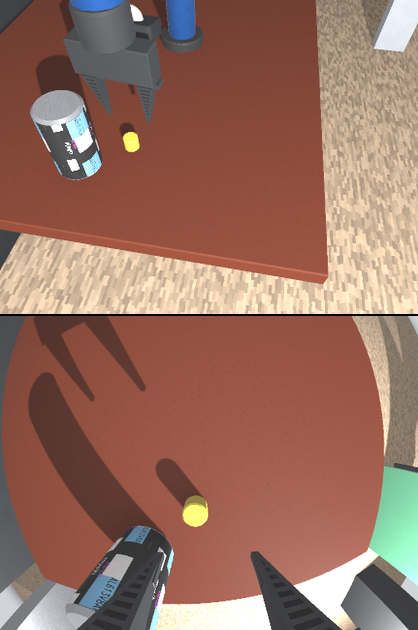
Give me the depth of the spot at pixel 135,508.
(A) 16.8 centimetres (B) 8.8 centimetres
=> (A) 16.8 centimetres
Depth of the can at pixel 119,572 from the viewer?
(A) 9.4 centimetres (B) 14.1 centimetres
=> (A) 9.4 centimetres
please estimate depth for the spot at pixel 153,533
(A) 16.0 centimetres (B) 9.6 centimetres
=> (A) 16.0 centimetres
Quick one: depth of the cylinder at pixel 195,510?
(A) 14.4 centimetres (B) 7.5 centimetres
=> (A) 14.4 centimetres
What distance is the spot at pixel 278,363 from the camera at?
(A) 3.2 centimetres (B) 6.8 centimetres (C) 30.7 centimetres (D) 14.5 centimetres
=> (D) 14.5 centimetres
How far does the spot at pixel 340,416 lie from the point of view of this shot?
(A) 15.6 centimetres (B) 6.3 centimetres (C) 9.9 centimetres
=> (A) 15.6 centimetres
